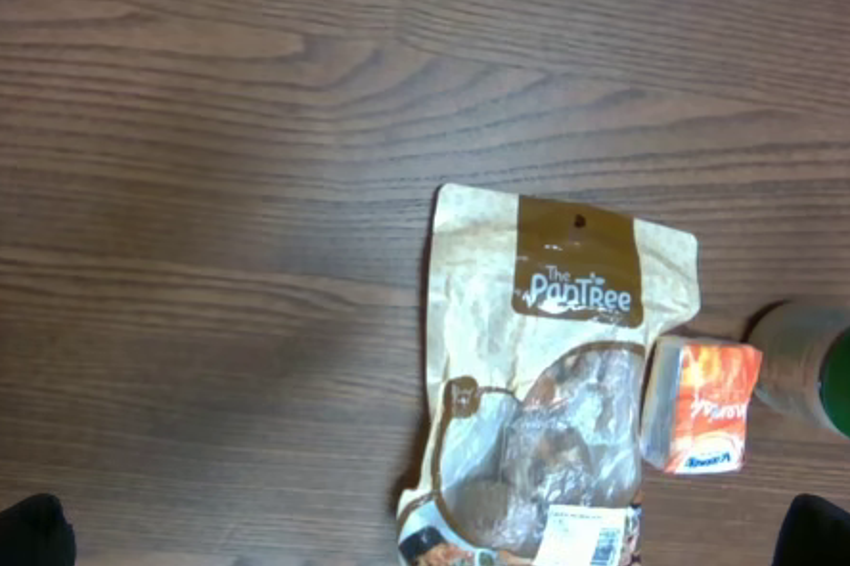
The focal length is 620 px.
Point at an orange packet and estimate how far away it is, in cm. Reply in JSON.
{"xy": [705, 370], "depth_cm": 33.4}
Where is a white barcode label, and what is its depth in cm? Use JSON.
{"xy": [582, 536], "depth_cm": 33.6}
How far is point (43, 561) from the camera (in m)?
0.085
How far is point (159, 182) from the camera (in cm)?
31.7
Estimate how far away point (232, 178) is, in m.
0.321
